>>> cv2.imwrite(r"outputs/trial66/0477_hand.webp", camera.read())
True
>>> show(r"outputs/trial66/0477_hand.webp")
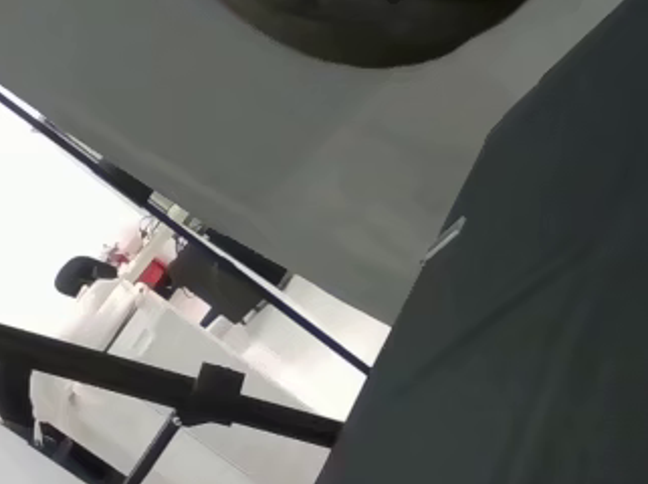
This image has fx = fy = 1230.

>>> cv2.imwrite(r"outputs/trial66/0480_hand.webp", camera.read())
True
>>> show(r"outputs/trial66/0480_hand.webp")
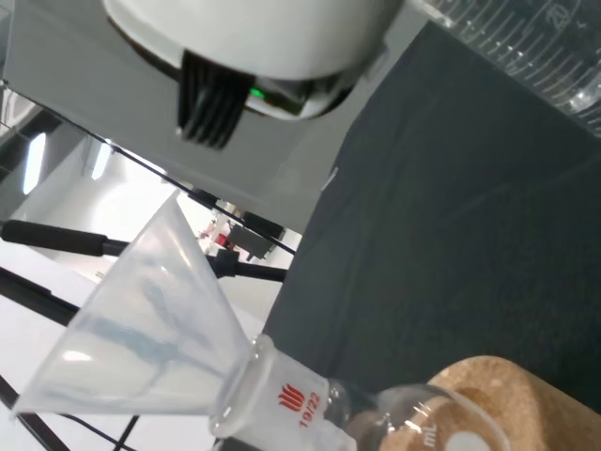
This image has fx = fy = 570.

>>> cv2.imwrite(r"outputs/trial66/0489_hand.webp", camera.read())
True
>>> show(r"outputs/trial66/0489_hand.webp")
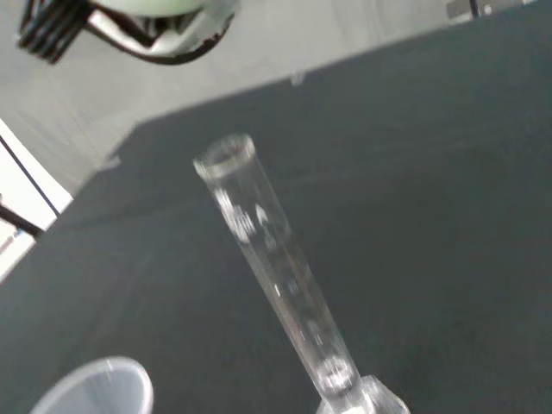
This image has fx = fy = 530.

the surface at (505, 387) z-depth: 0.3 m
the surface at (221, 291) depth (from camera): 0.5 m
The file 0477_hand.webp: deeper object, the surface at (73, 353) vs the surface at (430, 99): the surface at (430, 99)
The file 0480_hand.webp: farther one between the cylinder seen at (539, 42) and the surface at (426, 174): the surface at (426, 174)
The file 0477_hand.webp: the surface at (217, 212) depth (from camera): 2.2 m
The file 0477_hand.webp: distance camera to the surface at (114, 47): 2.0 m
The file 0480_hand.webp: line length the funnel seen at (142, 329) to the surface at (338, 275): 0.4 m
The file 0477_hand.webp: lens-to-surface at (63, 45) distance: 2.0 m
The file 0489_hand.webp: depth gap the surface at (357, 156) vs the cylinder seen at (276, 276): 0.3 m
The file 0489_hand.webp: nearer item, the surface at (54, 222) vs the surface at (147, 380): the surface at (147, 380)
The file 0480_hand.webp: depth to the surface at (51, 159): 5.7 m
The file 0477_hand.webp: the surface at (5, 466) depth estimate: 2.2 m
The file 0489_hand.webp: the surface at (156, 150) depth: 0.9 m
